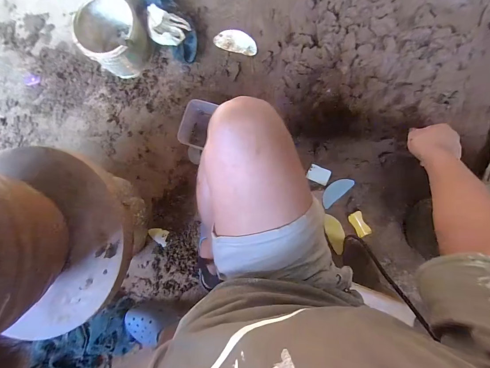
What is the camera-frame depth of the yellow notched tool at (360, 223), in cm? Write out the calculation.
Opposite edges: (352, 212), (366, 236)
Actual span across the view ~ 7.9 cm
Apparent span = sqrt((366 - 352)**2 + (236 - 212)**2) = 28 px
Focal length ~ 250 px
Depth = focal length * actual span / apparent span = 250 * 7.9 / 28 = 70.5 cm
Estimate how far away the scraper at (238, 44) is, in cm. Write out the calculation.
Opposite edges: (213, 39), (257, 49)
Actual span across the view ~ 14.5 cm
Apparent span = sqrt((257 - 213)**2 + (49 - 39)**2) = 45 px
Depth = focal length * actual span / apparent span = 250 * 14.5 / 45 = 80.6 cm
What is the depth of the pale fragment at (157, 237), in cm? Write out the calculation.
Opposite edges: (147, 232), (169, 232)
Actual span across the view ~ 6.8 cm
Apparent span = 169 - 147 = 22 px
Depth = focal length * actual span / apparent span = 250 * 6.8 / 22 = 77.3 cm
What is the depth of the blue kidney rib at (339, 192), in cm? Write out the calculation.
Opposite edges: (323, 207), (353, 180)
Actual span across the view ~ 11.9 cm
Apparent span = sqrt((353 - 323)**2 + (207 - 180)**2) = 40 px
Depth = focal length * actual span / apparent span = 250 * 11.9 / 40 = 74.4 cm
